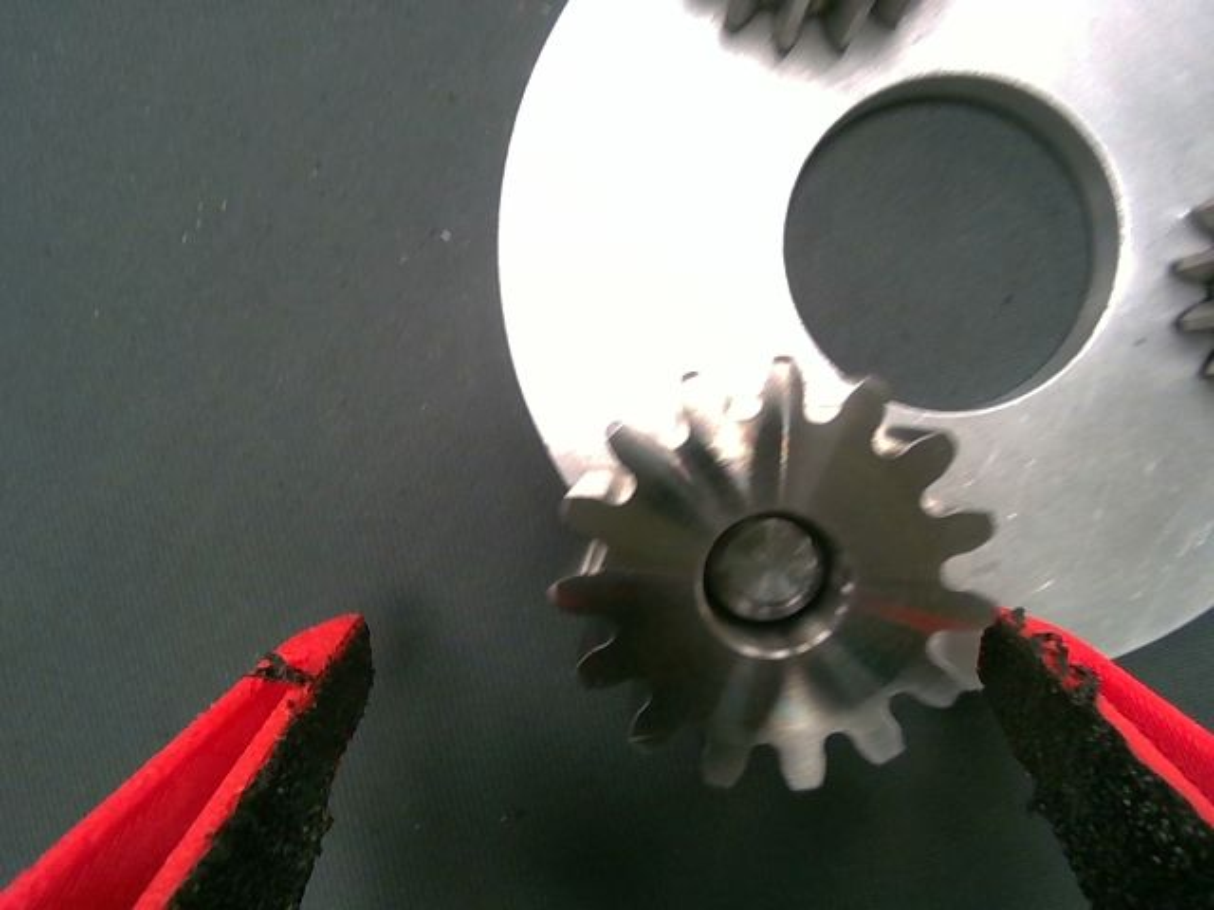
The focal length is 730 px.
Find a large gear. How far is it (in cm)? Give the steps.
Pixel: (761, 577)
Endpoints: (714, 403), (834, 732)
Span in the image = sqrt((834 - 714)^2 + (732 - 403)^2) = 350 px
Physical span: about 4.2 cm
Distance = focal length * physical span / span in the image = 730 * 4.2 / 350 = 8.8 cm
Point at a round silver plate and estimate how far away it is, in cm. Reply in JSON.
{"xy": [668, 131], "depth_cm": 11.4}
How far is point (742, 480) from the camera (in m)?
0.08
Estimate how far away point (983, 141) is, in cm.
11.8
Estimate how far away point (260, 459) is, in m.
0.13
